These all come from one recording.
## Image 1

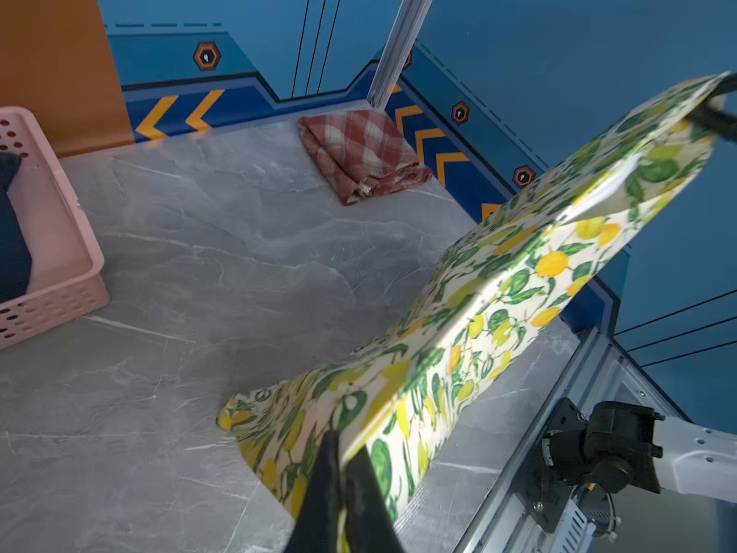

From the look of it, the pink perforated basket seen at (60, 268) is 35 cm from the camera.
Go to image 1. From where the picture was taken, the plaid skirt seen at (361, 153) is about 63 cm away.
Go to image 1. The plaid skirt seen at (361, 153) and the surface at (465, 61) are 30 cm apart.
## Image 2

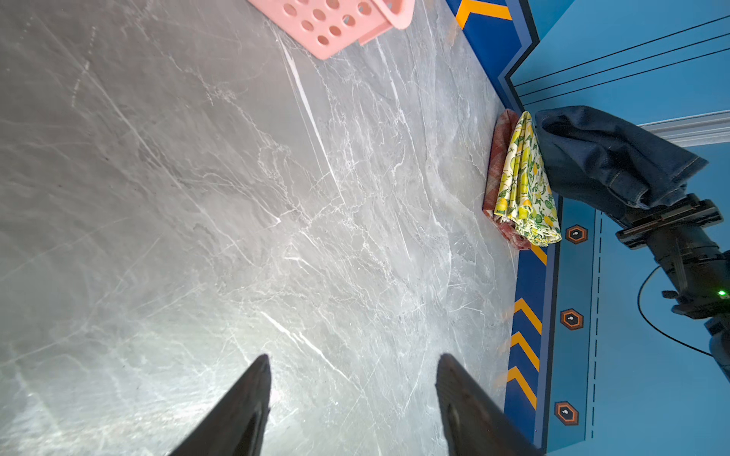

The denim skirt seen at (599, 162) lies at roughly 44 cm from the camera.
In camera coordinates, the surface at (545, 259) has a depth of 68 cm.
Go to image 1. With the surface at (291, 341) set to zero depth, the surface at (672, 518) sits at 11 cm.
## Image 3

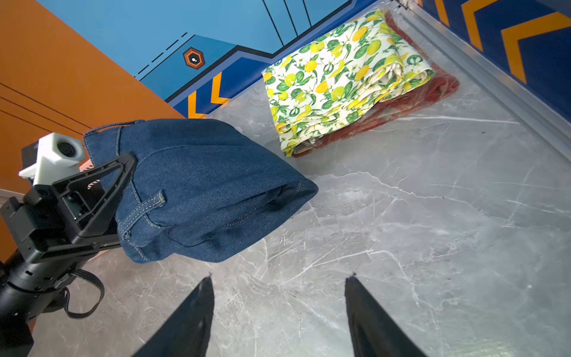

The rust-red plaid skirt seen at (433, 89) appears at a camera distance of 27 cm.
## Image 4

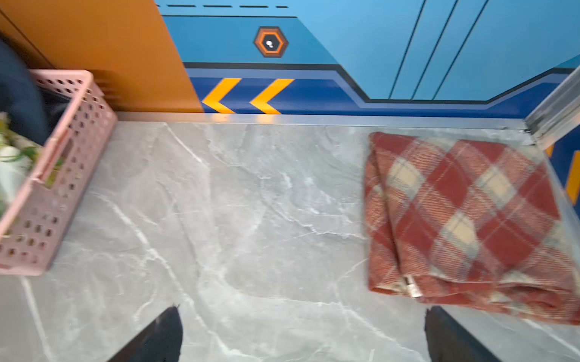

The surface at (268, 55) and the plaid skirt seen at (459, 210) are 32 cm apart.
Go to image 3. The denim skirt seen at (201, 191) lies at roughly 20 cm from the camera.
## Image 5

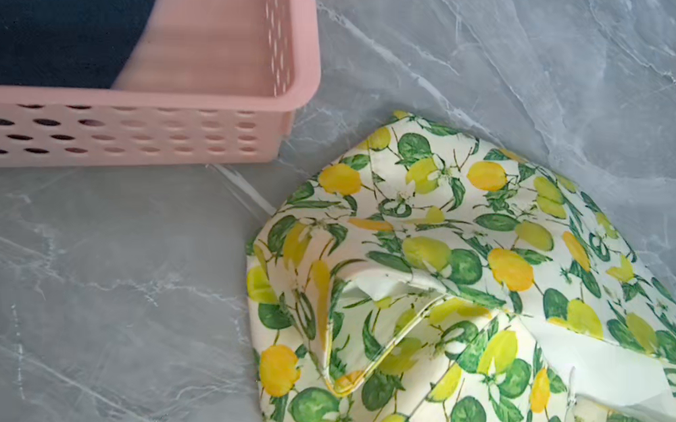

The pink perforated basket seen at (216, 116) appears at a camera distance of 21 cm.
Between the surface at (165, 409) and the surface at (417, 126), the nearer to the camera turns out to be the surface at (165, 409).
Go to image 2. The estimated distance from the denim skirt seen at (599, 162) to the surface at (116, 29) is 63 cm.
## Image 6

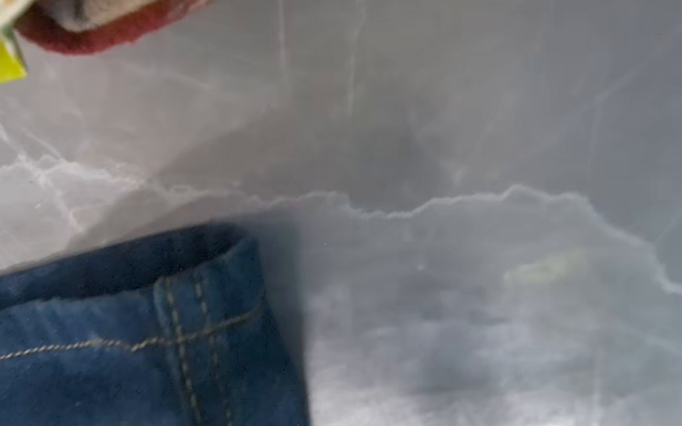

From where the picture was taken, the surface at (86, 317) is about 11 cm away.
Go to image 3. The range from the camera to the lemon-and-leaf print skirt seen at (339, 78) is 31 cm.
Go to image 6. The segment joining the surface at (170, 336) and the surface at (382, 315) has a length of 5 cm.
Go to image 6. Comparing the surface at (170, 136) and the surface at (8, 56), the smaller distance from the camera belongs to the surface at (8, 56).
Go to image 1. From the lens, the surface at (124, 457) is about 31 cm away.
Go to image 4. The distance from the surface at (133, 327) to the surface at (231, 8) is 37 cm.
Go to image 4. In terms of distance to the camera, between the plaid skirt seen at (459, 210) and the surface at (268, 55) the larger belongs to the surface at (268, 55).
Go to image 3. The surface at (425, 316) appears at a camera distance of 22 cm.
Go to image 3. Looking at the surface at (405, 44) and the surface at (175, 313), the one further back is the surface at (405, 44).
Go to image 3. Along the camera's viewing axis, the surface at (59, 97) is 45 cm out.
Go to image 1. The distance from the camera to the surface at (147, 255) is 41 cm.
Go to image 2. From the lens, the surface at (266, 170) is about 19 cm away.
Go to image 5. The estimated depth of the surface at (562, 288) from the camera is 21 cm.
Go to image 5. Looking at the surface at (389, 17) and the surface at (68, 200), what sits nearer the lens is the surface at (68, 200).
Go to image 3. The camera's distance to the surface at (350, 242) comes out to 28 cm.
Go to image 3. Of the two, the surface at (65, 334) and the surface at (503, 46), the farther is the surface at (65, 334).
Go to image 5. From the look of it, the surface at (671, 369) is 22 cm from the camera.
